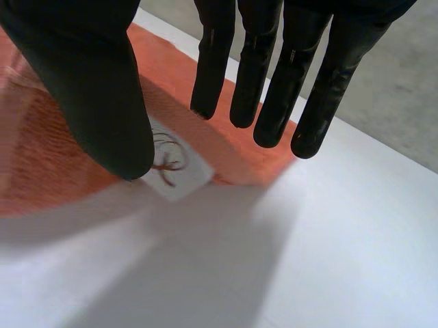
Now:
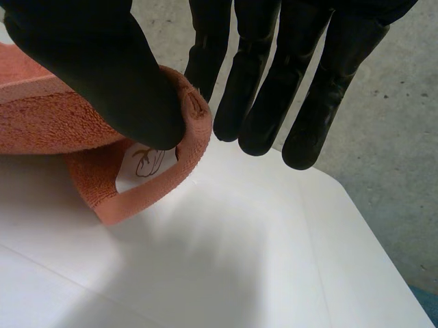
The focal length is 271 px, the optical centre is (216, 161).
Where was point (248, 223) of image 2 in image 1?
[388, 247]
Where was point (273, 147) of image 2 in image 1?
[393, 148]
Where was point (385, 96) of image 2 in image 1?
out of view
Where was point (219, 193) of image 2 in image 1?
[351, 204]
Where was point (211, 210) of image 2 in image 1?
[347, 225]
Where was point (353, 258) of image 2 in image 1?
out of view
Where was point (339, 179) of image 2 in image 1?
out of view
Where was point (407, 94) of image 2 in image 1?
out of view
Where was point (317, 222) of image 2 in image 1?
out of view
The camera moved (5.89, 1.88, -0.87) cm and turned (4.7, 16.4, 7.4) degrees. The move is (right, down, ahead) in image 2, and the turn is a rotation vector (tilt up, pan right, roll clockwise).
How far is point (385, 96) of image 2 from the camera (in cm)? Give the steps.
Same point in image 1: out of view, so can't triangulate
Depth by eye ≈ 58.3 cm
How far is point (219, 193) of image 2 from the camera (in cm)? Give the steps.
Same point in image 1: (351, 204)
Lens distortion: small
Without the rotation = (351, 204) rotated by (-4.7, -16.4, -7.4) degrees = (271, 210)
Shift in x = 271 − 219 = 52 px
Pixels from centre = 271 − 216 = 55 px
Depth = (focal length × move right − pixels from centre × move ahead) ÷ shift = (271 × 5.89 − 55 × (-0.87)) ÷ 52 = (1596.19 − (-47.85)) ÷ 52 = 1644.04 ÷ 52 = 31.6 cm
